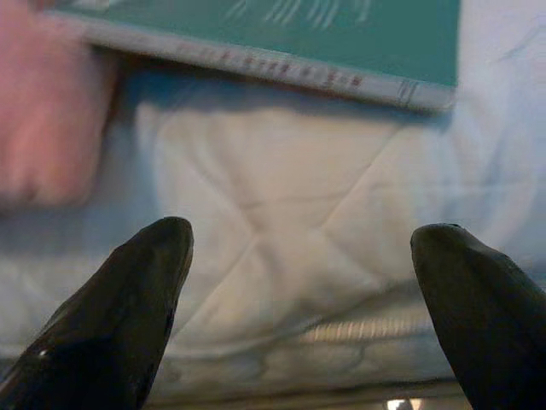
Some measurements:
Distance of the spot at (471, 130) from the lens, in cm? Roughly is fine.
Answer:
approximately 17 cm
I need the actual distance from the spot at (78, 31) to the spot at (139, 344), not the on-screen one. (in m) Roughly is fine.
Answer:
approximately 0.18 m
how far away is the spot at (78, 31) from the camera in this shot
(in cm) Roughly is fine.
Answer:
approximately 18 cm
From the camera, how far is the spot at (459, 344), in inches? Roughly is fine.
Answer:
approximately 3 in
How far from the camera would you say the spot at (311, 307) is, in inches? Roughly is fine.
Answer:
approximately 7 in
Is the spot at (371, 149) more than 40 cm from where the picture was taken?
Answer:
nope
